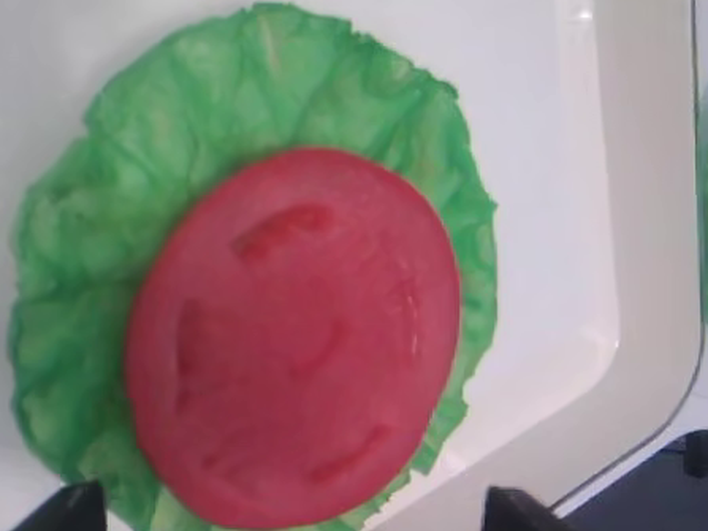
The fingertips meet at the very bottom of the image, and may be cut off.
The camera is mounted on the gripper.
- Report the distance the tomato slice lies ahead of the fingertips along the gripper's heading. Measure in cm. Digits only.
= 4.6
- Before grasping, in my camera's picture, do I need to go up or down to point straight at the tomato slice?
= up
